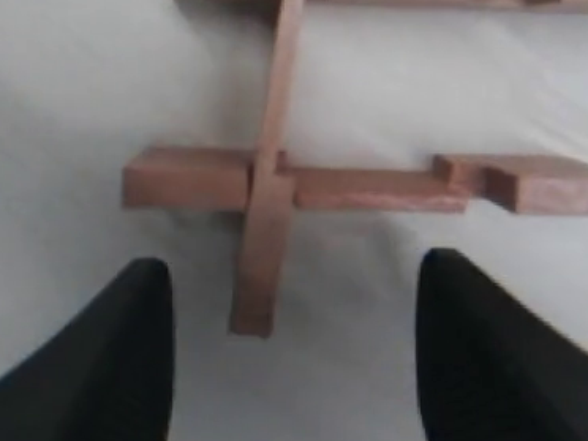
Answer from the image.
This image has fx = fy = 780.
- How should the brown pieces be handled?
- Grip gently by the sides
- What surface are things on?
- They are on a plain, pale whitish-grey surface.
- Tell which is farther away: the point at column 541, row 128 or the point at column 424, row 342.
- the point at column 541, row 128
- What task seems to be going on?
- Arranging or picking up notched brown bars
